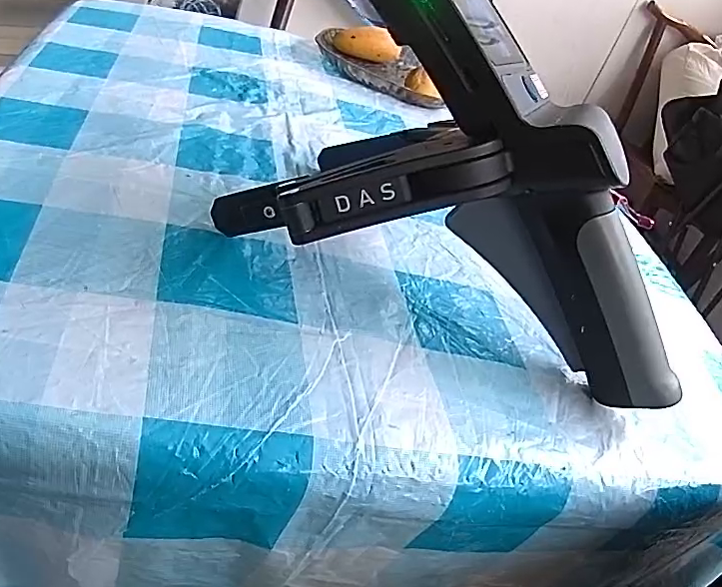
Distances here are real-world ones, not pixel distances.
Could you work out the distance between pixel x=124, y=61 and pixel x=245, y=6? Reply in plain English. Pixel x=124, y=61 and pixel x=245, y=6 are 98.2 centimeters apart.
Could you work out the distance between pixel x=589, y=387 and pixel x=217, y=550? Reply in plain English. Pixel x=589, y=387 and pixel x=217, y=550 are 17.5 centimeters apart.
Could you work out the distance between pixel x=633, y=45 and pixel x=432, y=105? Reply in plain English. Pixel x=633, y=45 and pixel x=432, y=105 are 124.2 centimeters apart.
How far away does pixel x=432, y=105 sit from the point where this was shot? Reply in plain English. Pixel x=432, y=105 appears at a camera distance of 51.7 centimeters.
